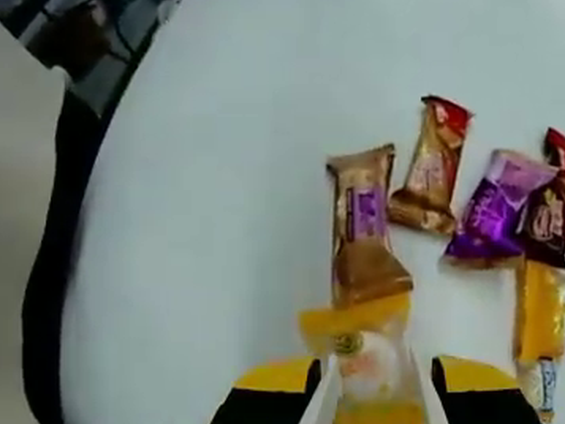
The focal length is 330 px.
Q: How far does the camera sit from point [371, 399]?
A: Approximately 12.6 centimeters
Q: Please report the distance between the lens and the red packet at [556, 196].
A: Approximately 13.3 centimeters
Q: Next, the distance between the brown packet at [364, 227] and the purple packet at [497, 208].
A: Approximately 6.7 centimeters
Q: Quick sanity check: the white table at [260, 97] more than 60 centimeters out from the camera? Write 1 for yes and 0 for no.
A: 0
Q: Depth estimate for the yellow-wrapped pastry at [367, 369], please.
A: Approximately 13.1 centimeters
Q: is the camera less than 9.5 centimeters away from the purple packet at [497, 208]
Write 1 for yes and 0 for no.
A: 0
